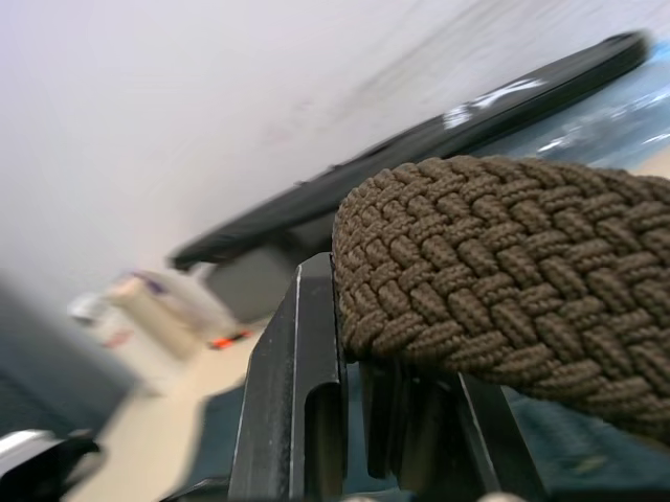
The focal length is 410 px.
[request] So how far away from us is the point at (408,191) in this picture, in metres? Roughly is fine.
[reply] 0.07
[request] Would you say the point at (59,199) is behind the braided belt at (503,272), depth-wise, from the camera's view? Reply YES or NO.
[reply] YES.
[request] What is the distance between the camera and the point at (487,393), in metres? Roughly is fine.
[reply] 0.06
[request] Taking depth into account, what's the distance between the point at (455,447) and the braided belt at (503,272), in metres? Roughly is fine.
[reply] 0.03
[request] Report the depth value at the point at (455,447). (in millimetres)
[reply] 60
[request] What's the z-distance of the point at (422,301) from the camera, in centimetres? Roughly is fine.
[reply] 6
